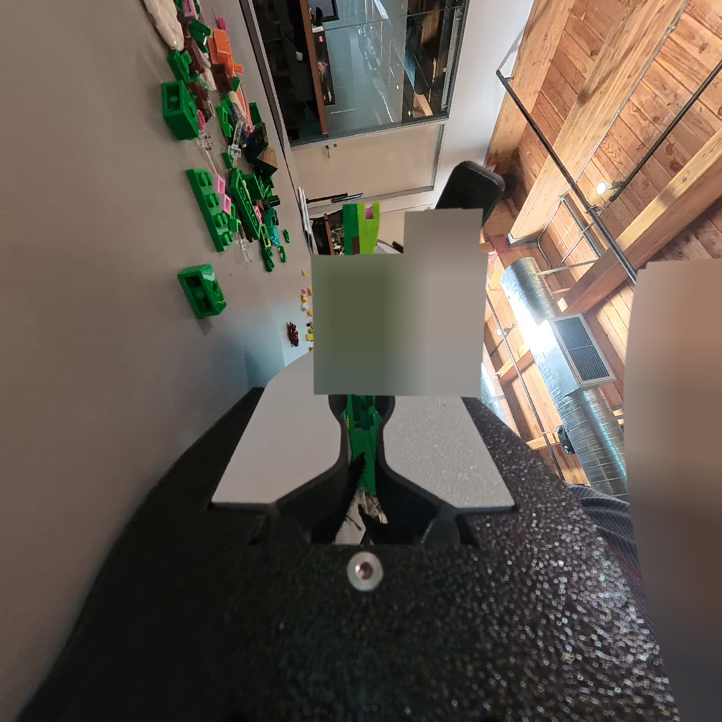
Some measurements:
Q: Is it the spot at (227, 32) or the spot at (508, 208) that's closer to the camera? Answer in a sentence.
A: Comparing the spot at (227, 32) and the spot at (508, 208), the smaller distance from the camera belongs to the spot at (227, 32).
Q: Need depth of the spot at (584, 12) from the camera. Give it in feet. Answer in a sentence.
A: In this image, the depth of the spot at (584, 12) is roughly 9.2 feet.
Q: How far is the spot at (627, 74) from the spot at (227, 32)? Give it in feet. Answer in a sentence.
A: The Euclidean distance from the spot at (627, 74) to the spot at (227, 32) measures 12.2 feet.
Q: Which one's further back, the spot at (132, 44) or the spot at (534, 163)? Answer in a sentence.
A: Between the spot at (132, 44) and the spot at (534, 163), the object deeper in the scene is the spot at (534, 163).
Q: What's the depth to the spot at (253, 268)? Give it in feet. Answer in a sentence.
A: The depth at the spot at (253, 268) is 0.6 feet.
